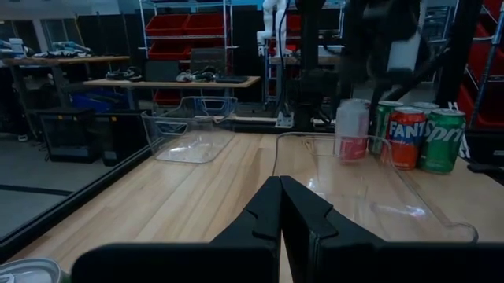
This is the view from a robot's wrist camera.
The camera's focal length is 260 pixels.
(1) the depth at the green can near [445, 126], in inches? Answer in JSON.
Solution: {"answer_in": 18.7}
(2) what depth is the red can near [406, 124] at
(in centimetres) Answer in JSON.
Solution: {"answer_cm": 49.3}
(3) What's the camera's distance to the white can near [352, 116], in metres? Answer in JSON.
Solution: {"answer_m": 0.532}
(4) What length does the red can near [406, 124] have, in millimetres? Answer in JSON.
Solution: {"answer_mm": 124}
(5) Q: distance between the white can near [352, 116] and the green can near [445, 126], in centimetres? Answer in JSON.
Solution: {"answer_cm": 16.6}
